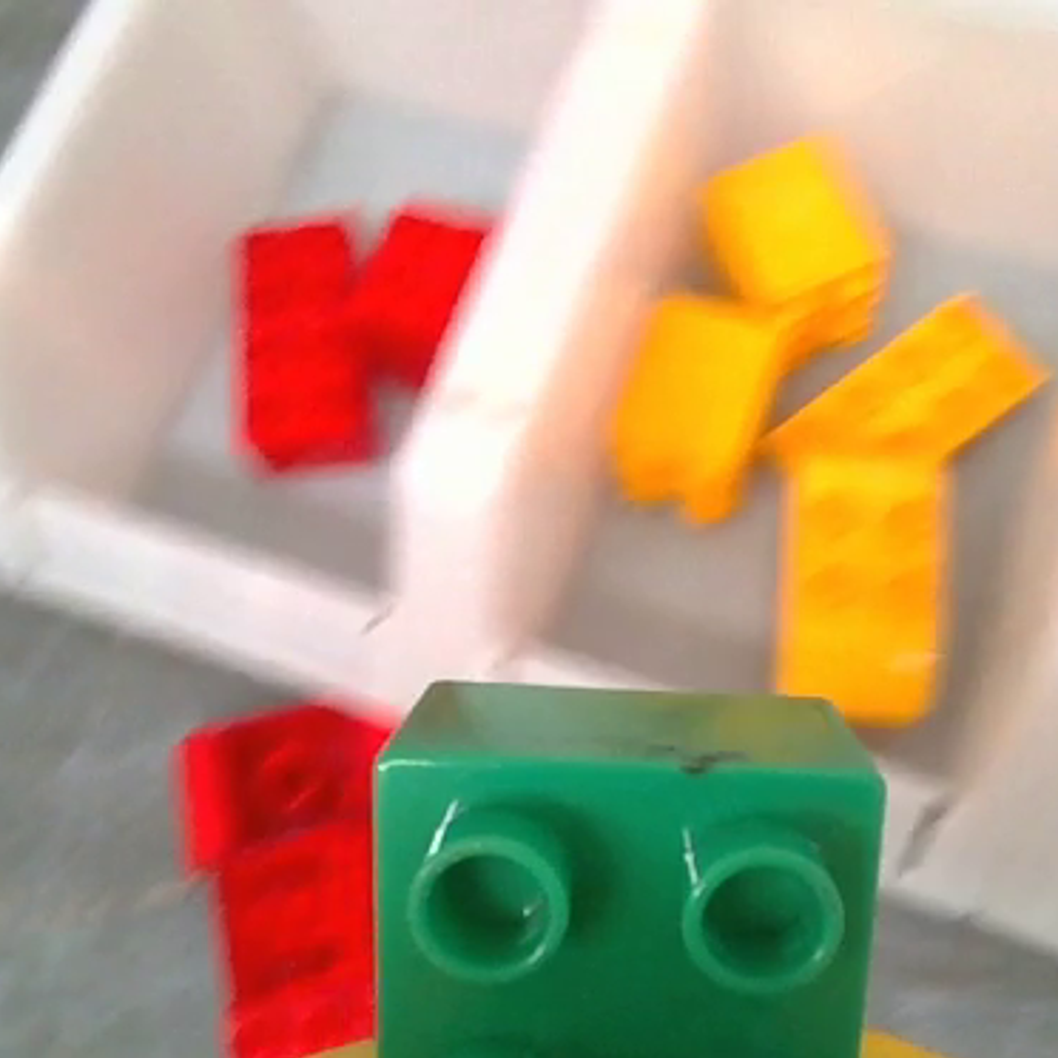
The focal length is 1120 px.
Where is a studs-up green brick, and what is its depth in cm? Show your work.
Location: (627, 880)
Opposite edges: (379, 1023), (860, 1023)
Size in pixels = 860 - 379 = 481 px
Physical size ≈ 3.1 cm
Depth = focal length · physical size / size in pixels = 1120 · 3.1 / 481 = 7.2 cm
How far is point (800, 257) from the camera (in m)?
0.261
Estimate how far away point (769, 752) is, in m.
0.071
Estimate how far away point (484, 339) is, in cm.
21.3
